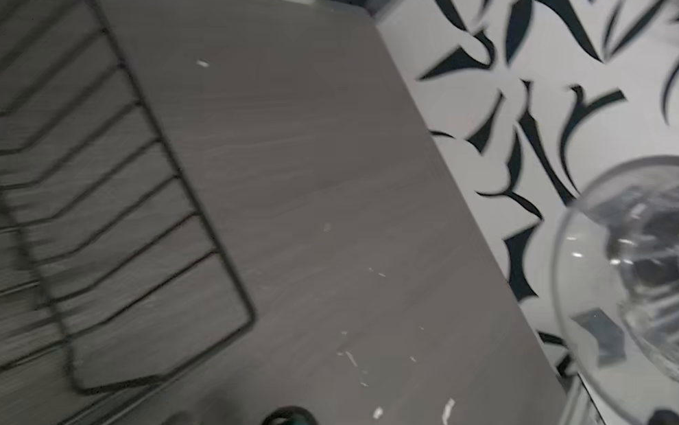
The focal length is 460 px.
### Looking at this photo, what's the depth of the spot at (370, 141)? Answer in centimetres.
About 68.7 centimetres.

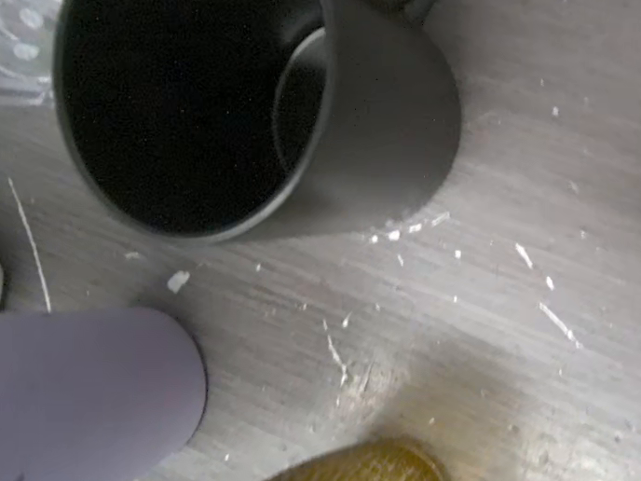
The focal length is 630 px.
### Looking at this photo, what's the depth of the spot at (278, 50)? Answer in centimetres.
About 24.0 centimetres.

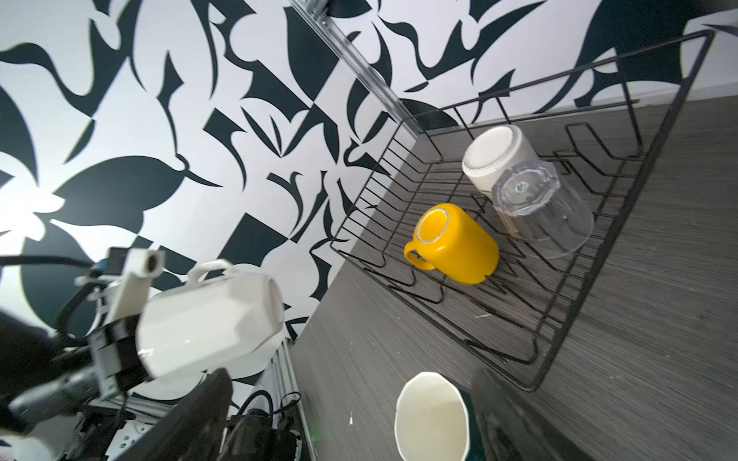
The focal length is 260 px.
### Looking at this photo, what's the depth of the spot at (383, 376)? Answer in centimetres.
About 44.7 centimetres.

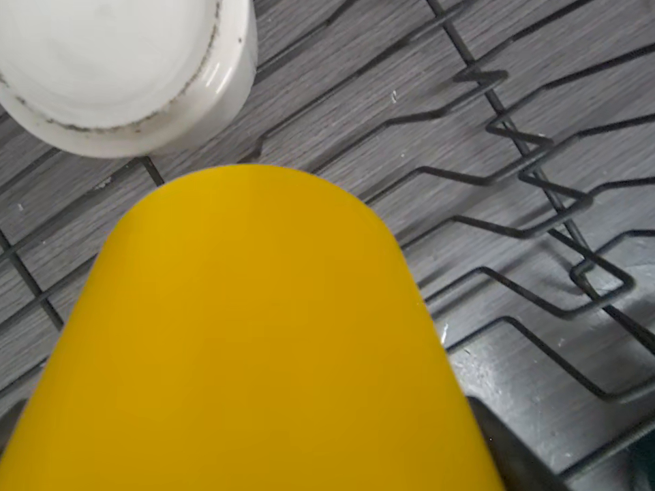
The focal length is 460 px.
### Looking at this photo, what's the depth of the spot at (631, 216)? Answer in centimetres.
About 25.9 centimetres.

